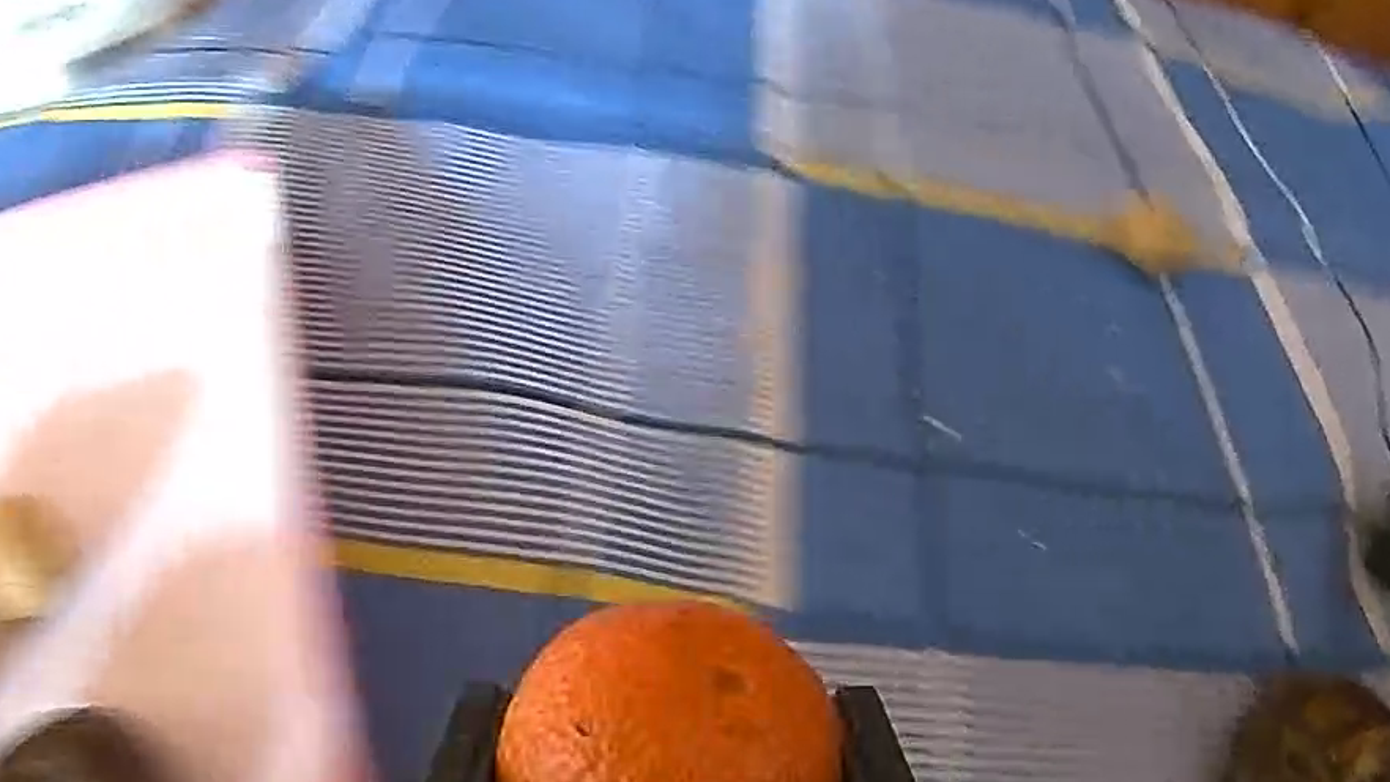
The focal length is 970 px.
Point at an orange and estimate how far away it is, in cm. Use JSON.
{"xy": [667, 748], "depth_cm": 9.2}
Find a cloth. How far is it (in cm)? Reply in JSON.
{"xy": [702, 264], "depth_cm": 26.1}
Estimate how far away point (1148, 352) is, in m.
0.261
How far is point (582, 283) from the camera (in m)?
0.250
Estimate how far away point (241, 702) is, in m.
0.170
